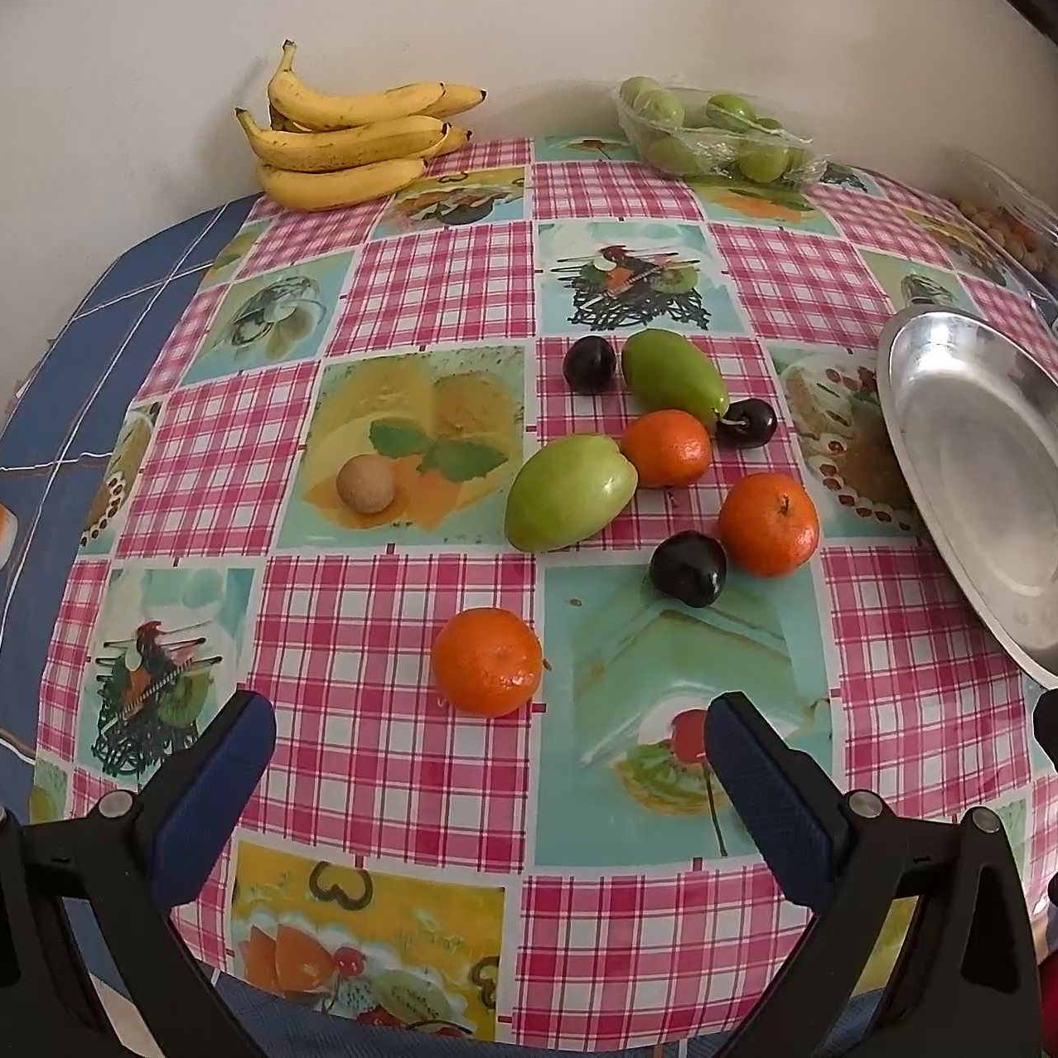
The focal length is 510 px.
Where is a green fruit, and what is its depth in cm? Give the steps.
Pixel: (564, 495)
Edge pixels: (506, 534), (621, 453)
Size in pixels = sqrt((621 - 506)**2 + (534 - 453)**2) = 141 px
Actual size ~ 5.2 cm
Distance = focal length * actual size / size in pixels = 510 * 5.2 / 141 = 18.8 cm
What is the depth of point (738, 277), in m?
0.253
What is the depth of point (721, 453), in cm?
20.9
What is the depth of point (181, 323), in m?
0.333
